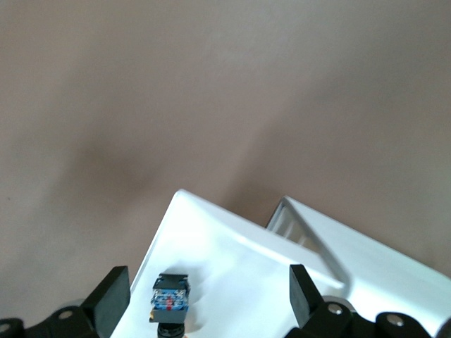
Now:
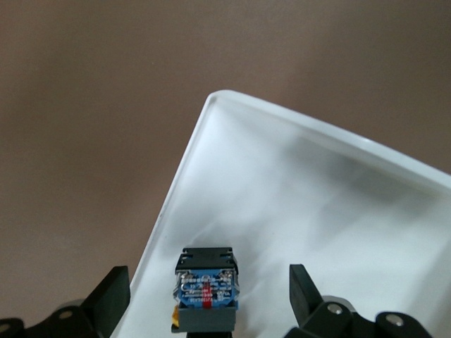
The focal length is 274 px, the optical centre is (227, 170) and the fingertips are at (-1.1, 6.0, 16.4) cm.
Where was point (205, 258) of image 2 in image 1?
[170, 282]
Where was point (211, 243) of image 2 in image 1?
[176, 272]
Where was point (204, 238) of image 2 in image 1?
[172, 268]
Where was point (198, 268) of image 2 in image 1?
[165, 288]
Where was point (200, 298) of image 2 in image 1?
[165, 304]
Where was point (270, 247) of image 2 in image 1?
[210, 276]
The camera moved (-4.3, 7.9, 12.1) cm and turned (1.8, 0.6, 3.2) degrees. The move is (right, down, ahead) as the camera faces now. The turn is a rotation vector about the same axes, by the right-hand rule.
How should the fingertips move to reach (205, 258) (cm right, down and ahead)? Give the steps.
In image 1: (170, 282)
Lens distortion: small
Corrected for the turn = (170, 282) rotated by (-1.8, -0.6, -3.2) degrees = (173, 296)
Parallax in y = 296 − 258 = 38 px
Pixels from centre = 296 − 170 = 126 px
Depth = (focal length × move down − pixels from centre × move ahead) / parallax = (274 × 7.9 − 126 × 12.1) / 38 = (2164.6 − 1524.6) / 38 = 640 / 38 = 16.8 cm
Right of the camera = (x − centre x) × depth / focal length = (205 − 227) × 16.8 / 274 = -1.3 cm
Down from the camera = (y − centre y) × depth / focal length = (258 − 170) × 16.8 / 274 = 5.4 cm
From the fingertips = (right, down, depth) − fingertips = (-1.3, 5.4, 16.8) − (-1.1, 6.0, 16.4) = (-0.2, -0.6, 0.4) cm
Is that point where the fingertips would close? yes
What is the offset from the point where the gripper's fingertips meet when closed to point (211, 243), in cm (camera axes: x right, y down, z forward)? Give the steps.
In image 1: (176, 272)
Lens distortion: small
Corrected for the turn = (176, 272) rotated by (-1.8, -0.6, -3.2) degrees = (178, 285)
Parallax in y = 285 − 243 = 42 px
Pixels from centre = 285 − 170 = 115 px
Depth = (focal length × move down − pixels from centre × move ahead) / parallax = (274 × 7.9 − 115 × 12.1) / 42 = (2164.6 − 1391.5) / 42 = 773.1 / 42 = 18.4 cm
Right of the camera = (x − centre x) × depth / focal length = (211 − 227) × 18.4 / 274 = -1.1 cm
Down from the camera = (y − centre y) × depth / focal length = (243 − 170) × 18.4 / 274 = 4.9 cm
From the fingertips = (right, down, depth) − fingertips = (-1.1, 4.9, 18.4) − (-1.1, 6.0, 16.4) = (0.0, -1.1, 2.0) cm
Is that point where the fingertips would close? no
